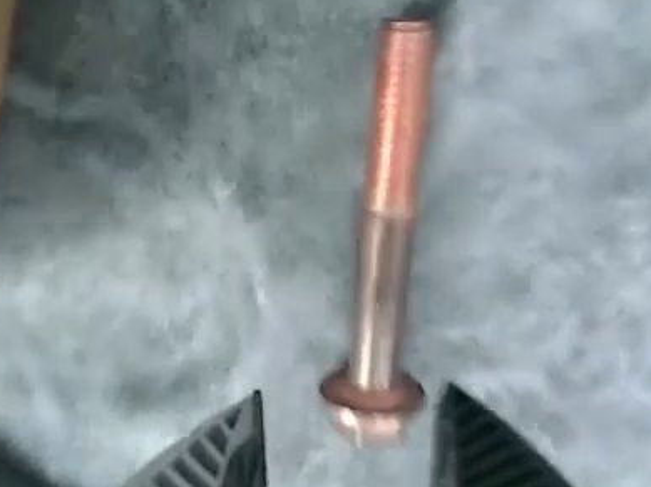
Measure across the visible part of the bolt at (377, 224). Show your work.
Physical span ≈ 7.5 cm
Edge pixels: (370, 441), (384, 26)
Span in the image = √((384 − 370)² + (441 − 26)²) = 415 px
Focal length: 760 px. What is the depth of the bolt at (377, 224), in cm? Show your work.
Distance from the camera = focal length × physical span ÷ span in the image = 760 × 7.5 ÷ 415 = 13.7 cm
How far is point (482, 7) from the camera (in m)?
0.119
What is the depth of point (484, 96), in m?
0.126
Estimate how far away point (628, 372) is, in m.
0.158
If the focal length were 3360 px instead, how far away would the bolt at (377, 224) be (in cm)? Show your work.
Distance from the camera = focal length × physical span ÷ span in the image = 3360 × 7.5 ÷ 415 = 60.7 cm
